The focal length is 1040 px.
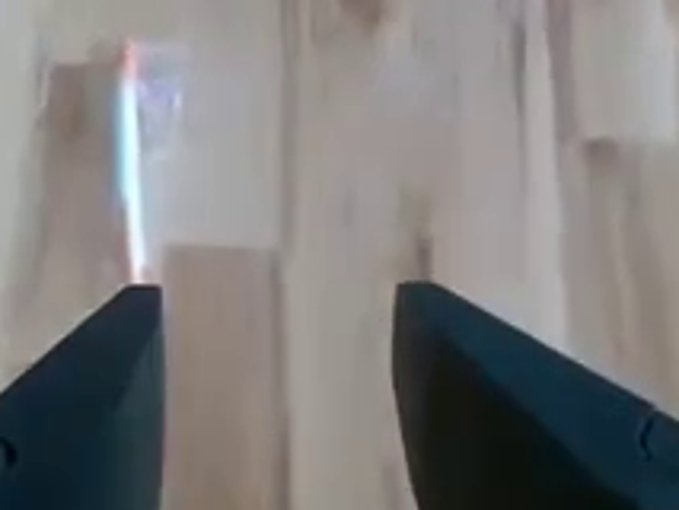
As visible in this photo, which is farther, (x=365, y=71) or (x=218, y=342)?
(x=365, y=71)

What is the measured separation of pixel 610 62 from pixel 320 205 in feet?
0.384

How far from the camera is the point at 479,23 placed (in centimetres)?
37.4

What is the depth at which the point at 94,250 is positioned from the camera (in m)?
0.339

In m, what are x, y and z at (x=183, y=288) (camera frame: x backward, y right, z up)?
(-0.340, -0.052, -0.011)

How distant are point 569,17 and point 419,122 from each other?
69 mm

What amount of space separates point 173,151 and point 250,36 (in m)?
0.051

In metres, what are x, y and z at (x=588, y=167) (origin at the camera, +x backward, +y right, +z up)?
(-0.366, 0.083, 0.031)

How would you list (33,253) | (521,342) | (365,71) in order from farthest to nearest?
(365,71) > (33,253) > (521,342)

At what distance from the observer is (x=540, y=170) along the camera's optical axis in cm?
36.4

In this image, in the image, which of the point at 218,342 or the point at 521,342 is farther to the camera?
the point at 218,342

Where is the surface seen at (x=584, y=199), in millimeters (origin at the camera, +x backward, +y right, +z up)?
(-364, 81, 20)

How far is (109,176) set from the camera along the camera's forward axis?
34.5cm

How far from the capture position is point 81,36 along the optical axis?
1.164 feet

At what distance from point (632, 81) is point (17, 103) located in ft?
0.710

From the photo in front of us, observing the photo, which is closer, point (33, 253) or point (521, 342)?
point (521, 342)

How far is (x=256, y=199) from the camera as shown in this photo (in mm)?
350

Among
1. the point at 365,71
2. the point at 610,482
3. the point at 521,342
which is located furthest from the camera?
the point at 365,71

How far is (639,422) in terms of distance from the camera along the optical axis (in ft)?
0.255

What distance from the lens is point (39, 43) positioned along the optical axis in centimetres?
35.2

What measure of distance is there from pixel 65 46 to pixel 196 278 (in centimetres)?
9.6

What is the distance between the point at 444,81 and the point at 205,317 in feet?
0.387

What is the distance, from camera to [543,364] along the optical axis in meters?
0.088
